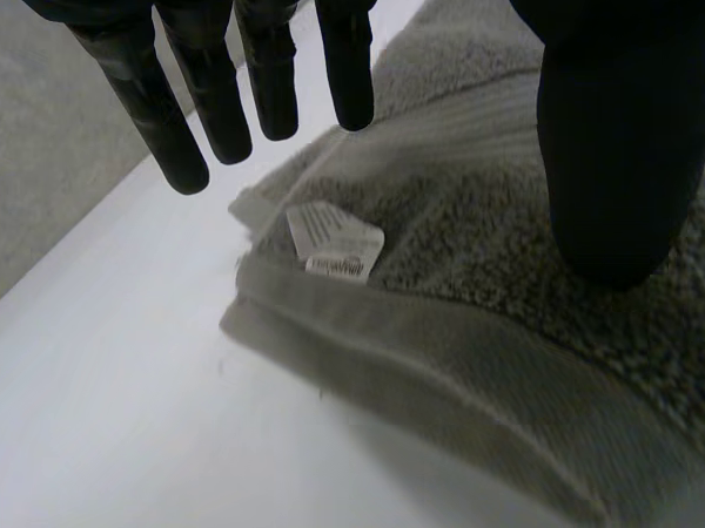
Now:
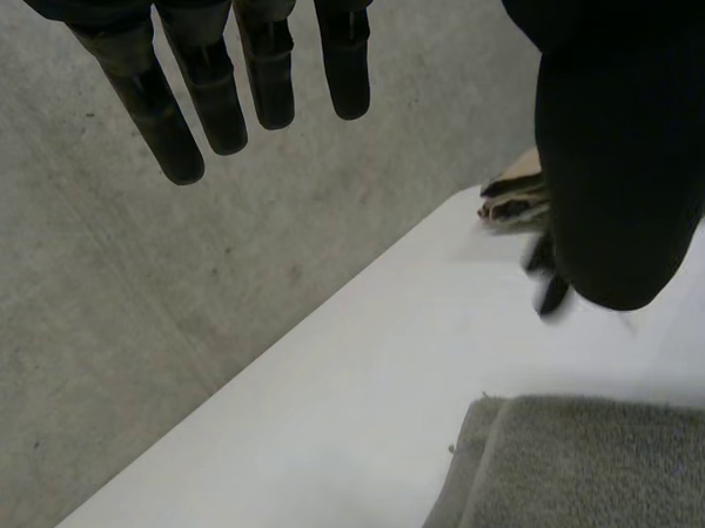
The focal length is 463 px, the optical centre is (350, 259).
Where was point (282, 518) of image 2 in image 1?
[222, 182]
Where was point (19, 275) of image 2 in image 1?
out of view
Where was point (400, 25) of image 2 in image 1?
out of view
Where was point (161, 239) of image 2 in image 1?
out of view
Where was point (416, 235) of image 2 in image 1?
out of view
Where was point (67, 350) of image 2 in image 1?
out of view
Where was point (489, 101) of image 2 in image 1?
out of view
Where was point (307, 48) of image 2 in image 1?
out of view
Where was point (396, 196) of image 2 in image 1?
out of view
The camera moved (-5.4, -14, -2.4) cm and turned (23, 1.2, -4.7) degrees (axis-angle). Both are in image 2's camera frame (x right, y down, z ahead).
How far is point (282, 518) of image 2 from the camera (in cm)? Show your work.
Same point in image 1: (222, 182)
Lens distortion: small
Corrected for the turn = (222, 182) rotated by (-23, -1.2, 4.7) degrees = (209, 360)
Disparity in y = 360 - 518 = -158 px
Pixels from centre = 360 - 259 = 101 px
Depth = (focal length * move down - pixels from centre * move ahead) / disparity = (463 * (-14) - 101 * (-2.4)) / (-158) = (-6482 - (-242.4)) / (-158) = -6239.6 / (-158) = 39.5 cm
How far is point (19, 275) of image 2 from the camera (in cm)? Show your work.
Same point in image 1: out of view, so can't triangulate
Depth by eye: about 56.9 cm
